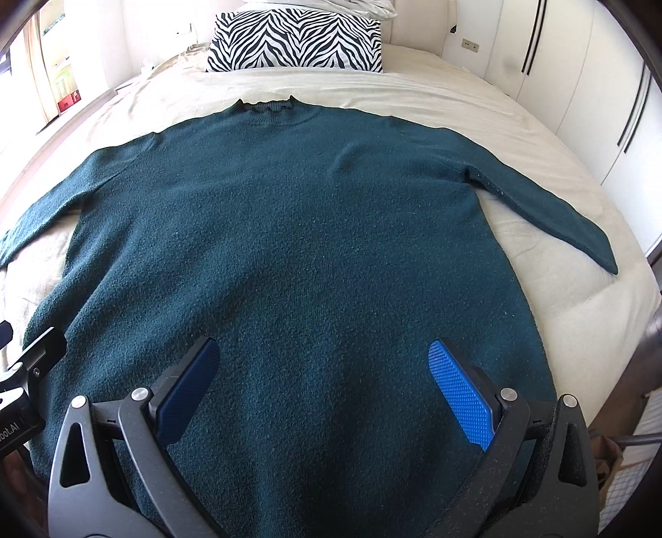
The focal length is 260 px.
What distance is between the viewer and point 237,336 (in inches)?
6.51

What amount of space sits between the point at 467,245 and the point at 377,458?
0.674ft

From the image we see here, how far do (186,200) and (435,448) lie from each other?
1.020 feet

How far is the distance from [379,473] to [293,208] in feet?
0.75

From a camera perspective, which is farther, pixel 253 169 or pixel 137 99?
pixel 137 99

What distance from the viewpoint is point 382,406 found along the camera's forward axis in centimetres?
14.4

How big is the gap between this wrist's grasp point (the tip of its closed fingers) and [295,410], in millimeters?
57

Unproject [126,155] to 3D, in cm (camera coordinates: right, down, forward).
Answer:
(-31.0, -17.4, 28.5)

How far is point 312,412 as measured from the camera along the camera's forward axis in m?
0.14

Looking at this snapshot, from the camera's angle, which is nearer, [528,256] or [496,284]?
[496,284]

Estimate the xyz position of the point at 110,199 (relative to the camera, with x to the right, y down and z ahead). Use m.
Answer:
(-0.274, -0.086, 0.235)

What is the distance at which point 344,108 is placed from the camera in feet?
1.31

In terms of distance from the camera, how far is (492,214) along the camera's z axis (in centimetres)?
26.2

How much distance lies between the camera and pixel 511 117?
541mm

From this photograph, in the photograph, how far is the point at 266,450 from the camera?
12.3 centimetres

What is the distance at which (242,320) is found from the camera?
172 millimetres

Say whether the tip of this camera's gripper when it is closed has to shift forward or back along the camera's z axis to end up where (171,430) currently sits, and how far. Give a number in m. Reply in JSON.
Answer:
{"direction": "back", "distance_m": 0.073}

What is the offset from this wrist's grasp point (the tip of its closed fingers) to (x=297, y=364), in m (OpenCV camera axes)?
(-0.018, 0.028, 0.028)

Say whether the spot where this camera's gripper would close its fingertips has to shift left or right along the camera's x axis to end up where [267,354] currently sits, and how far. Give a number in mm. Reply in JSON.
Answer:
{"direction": "left", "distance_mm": 38}

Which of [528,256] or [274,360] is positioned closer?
[274,360]

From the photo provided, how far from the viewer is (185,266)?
7.63 inches

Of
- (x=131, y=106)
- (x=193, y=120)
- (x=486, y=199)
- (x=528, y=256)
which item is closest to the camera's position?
(x=528, y=256)

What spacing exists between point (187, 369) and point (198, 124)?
16.07 inches

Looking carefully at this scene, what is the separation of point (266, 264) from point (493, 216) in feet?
0.88

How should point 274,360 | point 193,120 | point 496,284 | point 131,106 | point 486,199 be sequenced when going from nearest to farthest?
1. point 274,360
2. point 496,284
3. point 486,199
4. point 193,120
5. point 131,106

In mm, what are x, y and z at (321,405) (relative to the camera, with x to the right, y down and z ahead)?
(-1, 87, 143)
